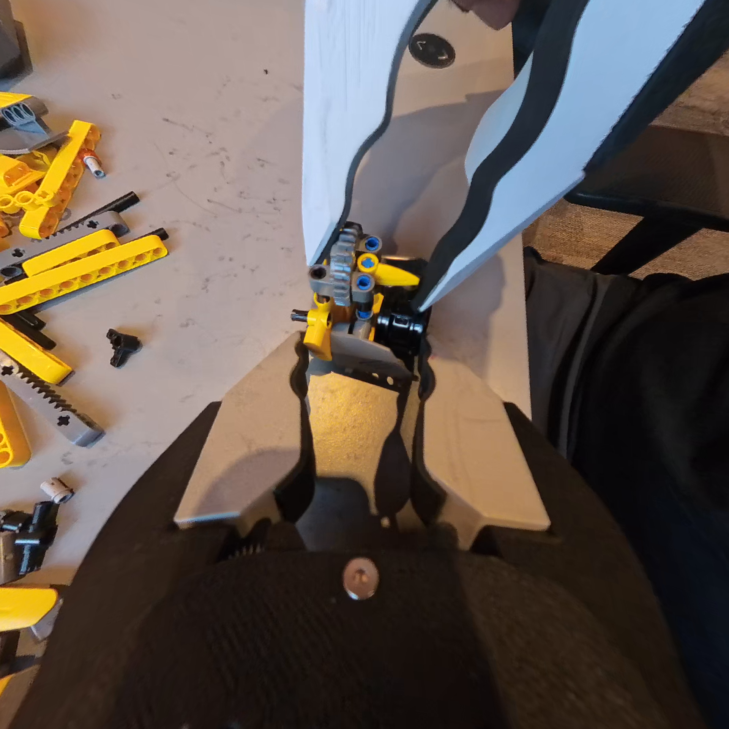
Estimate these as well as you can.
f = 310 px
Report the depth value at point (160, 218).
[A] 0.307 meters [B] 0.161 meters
[B] 0.161 meters

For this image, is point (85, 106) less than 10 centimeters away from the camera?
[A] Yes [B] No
[B] No

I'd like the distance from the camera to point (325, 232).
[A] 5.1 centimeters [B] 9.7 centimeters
[B] 9.7 centimeters

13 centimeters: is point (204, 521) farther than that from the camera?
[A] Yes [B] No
[B] No

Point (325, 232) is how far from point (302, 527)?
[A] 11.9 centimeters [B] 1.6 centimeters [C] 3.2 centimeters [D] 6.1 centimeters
[A] 11.9 centimeters

